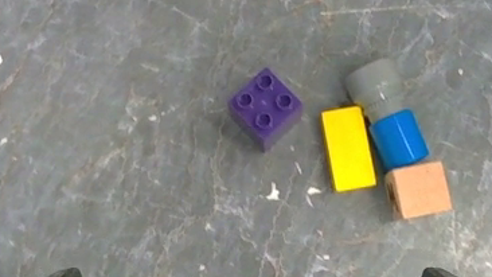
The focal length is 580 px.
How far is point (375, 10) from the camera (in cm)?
37.8
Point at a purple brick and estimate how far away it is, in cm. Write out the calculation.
Pixel: (266, 105)
Edges: (245, 87), (286, 131)
Size in the image = √((286 − 245)² + (131 − 87)²) = 60 px
Physical size ≈ 3.5 cm
Depth = focal length × physical size / size in the image = 580 × 3.5 / 60 = 33.8 cm
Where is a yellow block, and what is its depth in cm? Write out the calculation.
Pixel: (346, 129)
Edges: (340, 108), (356, 188)
Size in the image = √((356 − 340)² + (188 − 108)²) = 82 px
Physical size ≈ 5.1 cm
Depth = focal length × physical size / size in the image = 580 × 5.1 / 82 = 36.1 cm
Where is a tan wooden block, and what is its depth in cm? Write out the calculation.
Pixel: (417, 182)
Edges: (388, 197), (446, 184)
Size in the image = √((446 − 388)² + (197 − 184)²) = 59 px
Physical size ≈ 3.4 cm
Depth = focal length × physical size / size in the image = 580 × 3.4 / 59 = 33.4 cm
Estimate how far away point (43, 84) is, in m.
0.380
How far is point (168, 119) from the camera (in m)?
0.375
